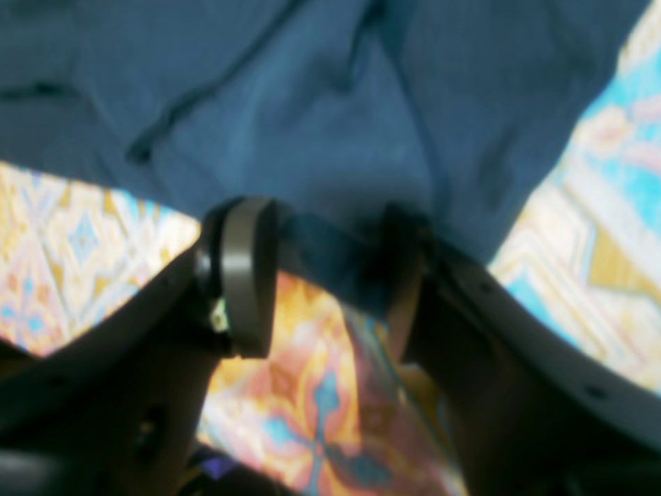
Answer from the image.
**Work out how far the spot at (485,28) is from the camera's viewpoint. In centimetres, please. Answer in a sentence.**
The spot at (485,28) sits about 11.7 cm away.

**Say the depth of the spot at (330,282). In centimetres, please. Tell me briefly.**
Maybe 13.4 cm.

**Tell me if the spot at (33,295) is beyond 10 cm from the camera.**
yes

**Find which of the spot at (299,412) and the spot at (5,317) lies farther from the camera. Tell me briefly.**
the spot at (5,317)

